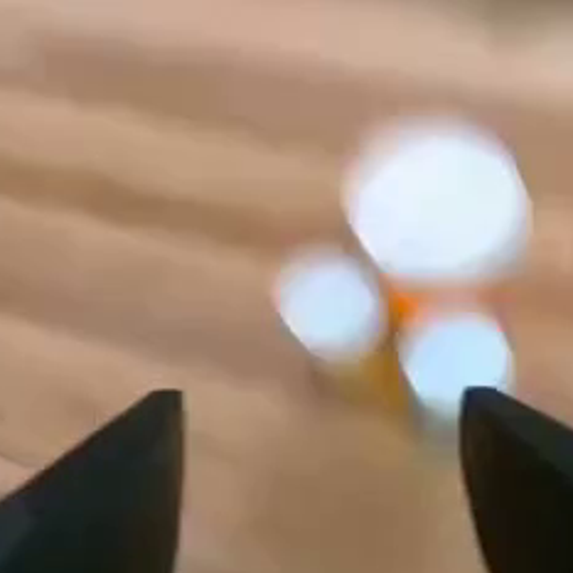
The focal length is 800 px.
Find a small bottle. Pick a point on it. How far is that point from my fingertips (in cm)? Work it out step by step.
Where the fingertips would meet: at (336, 416), depth ≈ 10.9 cm
Small bottle: at (456, 357), depth ≈ 20.7 cm
Forward = object depth − fingertip depth = 20.7 − 10.9 = 9.8 cm
Right of the fingertips ≈ 4.1 cm
Down from the fingertips ≈ 0.2 cm
Distance = √(forward² + right² + down²) = √(9.8² + 4.1² + 0.2²) = 10.6 cm
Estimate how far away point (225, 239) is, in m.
0.280
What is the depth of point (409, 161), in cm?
20.7
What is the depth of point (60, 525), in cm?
6.7
